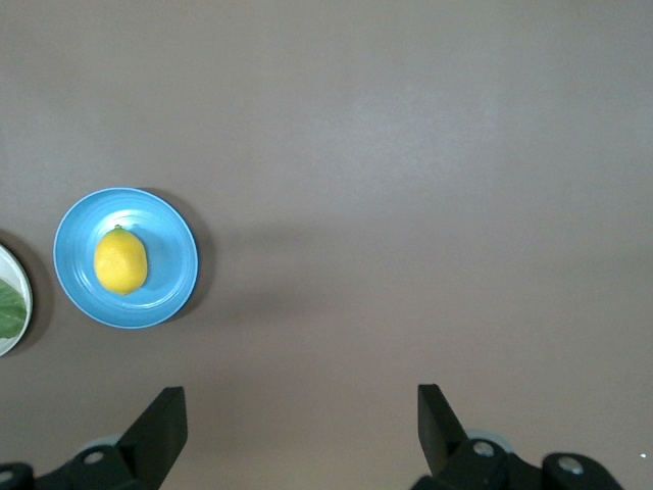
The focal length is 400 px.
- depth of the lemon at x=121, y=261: 50.4 cm
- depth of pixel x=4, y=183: 54.8 cm
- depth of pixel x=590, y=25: 51.5 cm
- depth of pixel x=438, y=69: 52.4 cm
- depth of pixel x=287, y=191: 55.1 cm
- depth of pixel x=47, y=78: 52.5 cm
